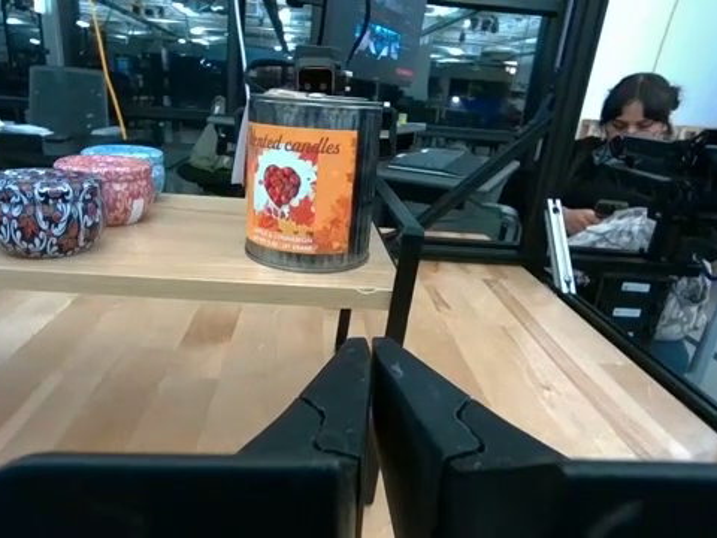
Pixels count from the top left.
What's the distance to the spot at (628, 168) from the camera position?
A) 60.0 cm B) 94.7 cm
B
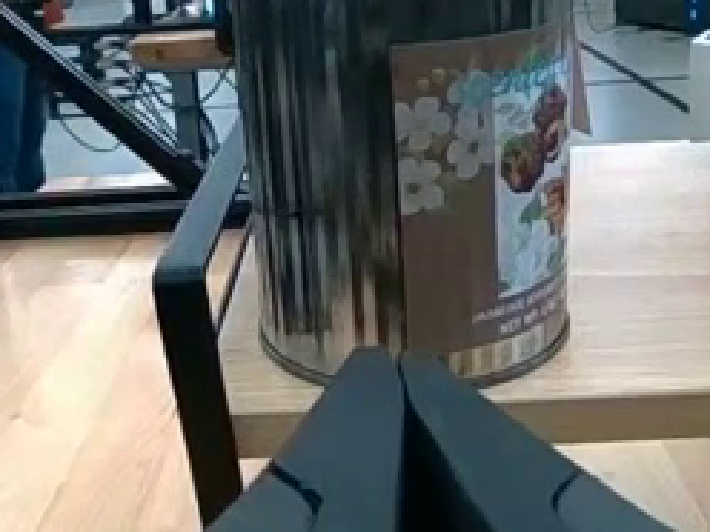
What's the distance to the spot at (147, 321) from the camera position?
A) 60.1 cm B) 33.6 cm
A
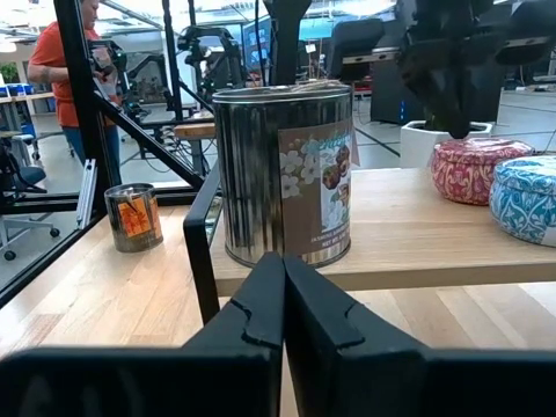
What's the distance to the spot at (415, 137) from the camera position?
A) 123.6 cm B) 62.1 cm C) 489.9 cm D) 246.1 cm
B
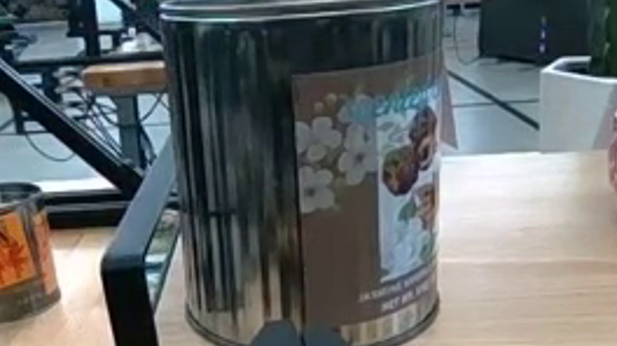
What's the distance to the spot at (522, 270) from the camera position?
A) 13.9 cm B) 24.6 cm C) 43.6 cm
B
